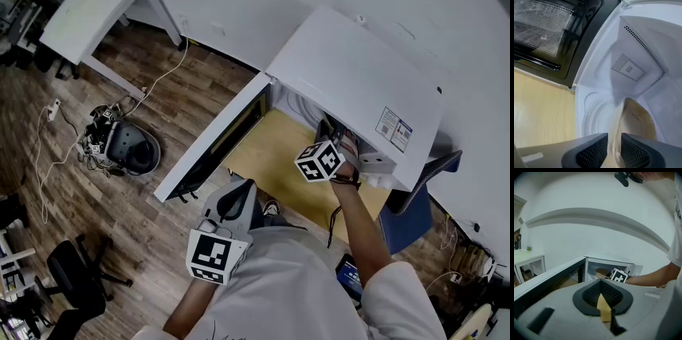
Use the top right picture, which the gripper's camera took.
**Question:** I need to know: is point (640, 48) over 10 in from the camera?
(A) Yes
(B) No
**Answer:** B

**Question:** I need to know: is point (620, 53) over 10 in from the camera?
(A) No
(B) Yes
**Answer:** A

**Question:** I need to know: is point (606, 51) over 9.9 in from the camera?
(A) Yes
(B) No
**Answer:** B

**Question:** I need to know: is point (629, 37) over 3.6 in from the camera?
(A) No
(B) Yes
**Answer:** B

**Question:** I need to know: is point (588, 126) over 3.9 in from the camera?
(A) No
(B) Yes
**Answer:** B

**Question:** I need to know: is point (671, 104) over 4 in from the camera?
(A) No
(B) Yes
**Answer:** B

